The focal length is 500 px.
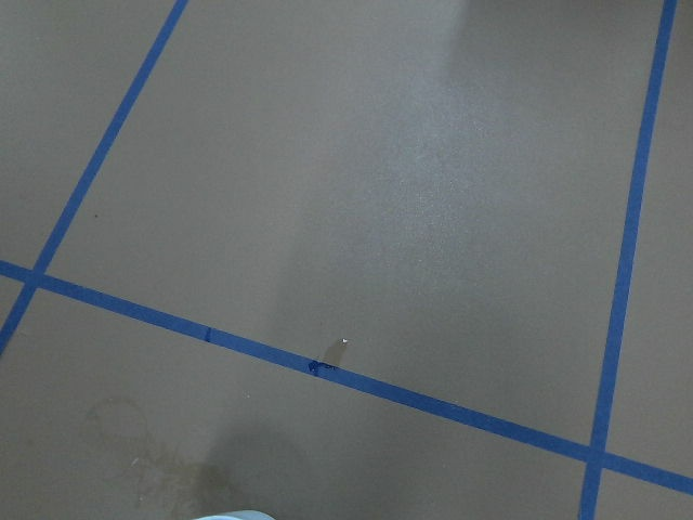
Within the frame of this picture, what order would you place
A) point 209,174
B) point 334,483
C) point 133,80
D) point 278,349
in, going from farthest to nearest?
point 133,80 > point 209,174 > point 278,349 > point 334,483

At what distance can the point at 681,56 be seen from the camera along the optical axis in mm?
402

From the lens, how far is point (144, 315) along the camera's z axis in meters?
0.345

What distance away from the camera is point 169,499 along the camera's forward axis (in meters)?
0.310

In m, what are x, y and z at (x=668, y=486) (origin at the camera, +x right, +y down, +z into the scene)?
(0.201, 0.143, 0.310)

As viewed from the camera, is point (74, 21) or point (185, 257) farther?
point (74, 21)

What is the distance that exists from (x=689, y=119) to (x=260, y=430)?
1.291ft

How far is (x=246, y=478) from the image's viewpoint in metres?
0.314

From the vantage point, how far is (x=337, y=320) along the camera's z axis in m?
0.343

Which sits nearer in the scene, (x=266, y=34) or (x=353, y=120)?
(x=353, y=120)

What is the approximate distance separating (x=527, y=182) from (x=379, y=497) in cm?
24.2

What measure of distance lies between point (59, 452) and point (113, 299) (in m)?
0.102

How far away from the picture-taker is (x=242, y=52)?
40.8 centimetres

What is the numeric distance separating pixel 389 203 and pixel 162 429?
218 mm

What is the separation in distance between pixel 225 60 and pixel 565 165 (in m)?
0.280

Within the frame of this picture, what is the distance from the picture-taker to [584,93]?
0.393 m

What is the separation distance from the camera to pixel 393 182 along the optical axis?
1.221 feet

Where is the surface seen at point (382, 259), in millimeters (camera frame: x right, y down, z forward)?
(26, 1, 355)

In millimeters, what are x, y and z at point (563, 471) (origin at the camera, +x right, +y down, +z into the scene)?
(136, 134, 313)

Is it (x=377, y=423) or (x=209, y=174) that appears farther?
(x=209, y=174)

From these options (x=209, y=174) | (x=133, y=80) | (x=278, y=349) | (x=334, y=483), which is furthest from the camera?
(x=133, y=80)

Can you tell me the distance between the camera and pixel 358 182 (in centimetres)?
37.2

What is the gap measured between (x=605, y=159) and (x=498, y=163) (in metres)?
0.081
